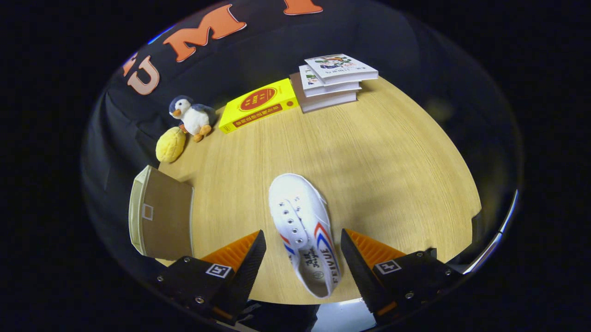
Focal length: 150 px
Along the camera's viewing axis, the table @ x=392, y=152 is 25.7 cm out.
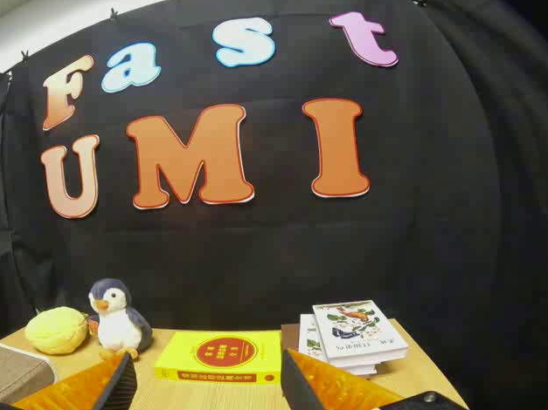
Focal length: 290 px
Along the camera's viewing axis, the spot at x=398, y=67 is 74.3 cm out.
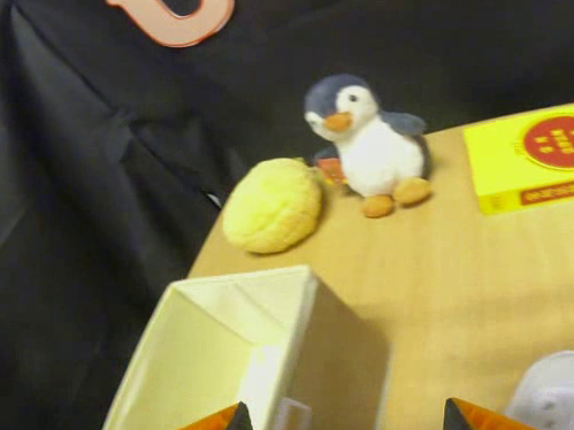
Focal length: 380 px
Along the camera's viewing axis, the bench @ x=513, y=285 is 33.0 cm out.
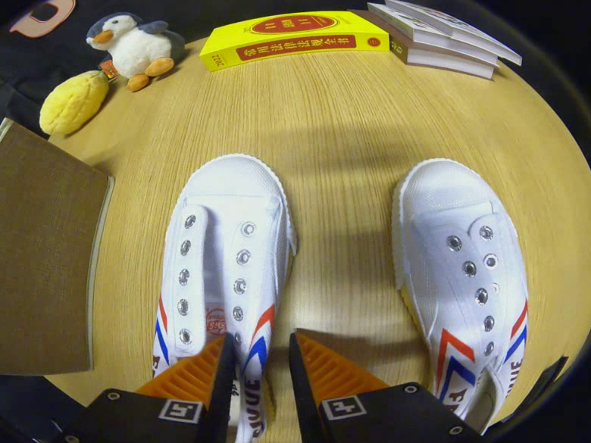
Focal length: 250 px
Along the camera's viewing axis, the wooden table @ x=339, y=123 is 21.1 cm out.
